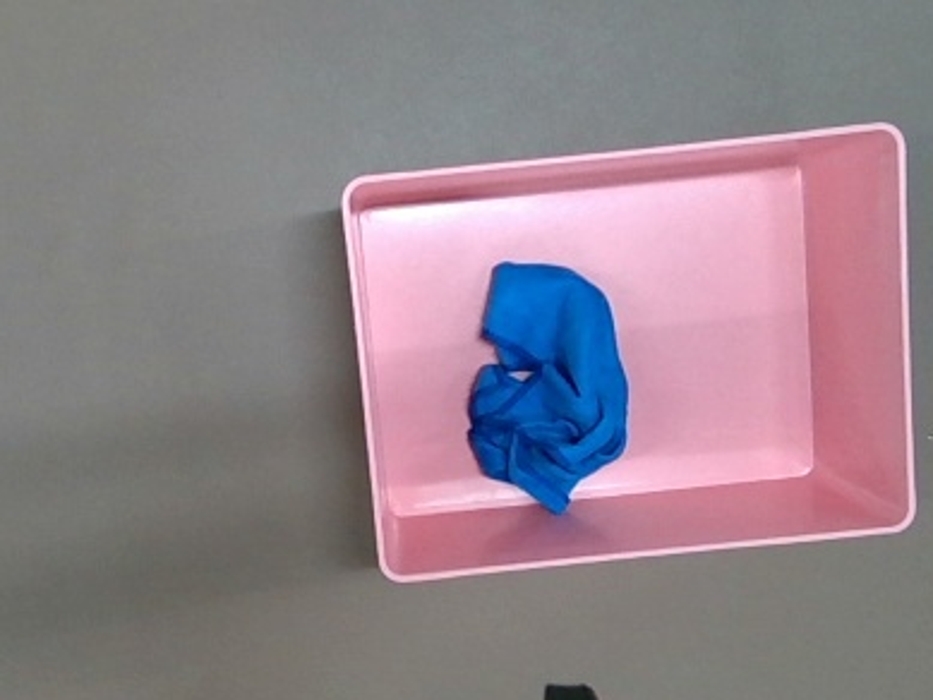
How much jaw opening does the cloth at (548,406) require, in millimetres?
99 millimetres
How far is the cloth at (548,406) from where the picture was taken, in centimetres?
62.4 centimetres
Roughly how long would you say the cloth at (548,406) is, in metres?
0.153 metres
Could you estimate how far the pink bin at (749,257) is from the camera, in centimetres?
62.6 centimetres
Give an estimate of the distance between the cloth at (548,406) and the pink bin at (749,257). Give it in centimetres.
17.0 centimetres
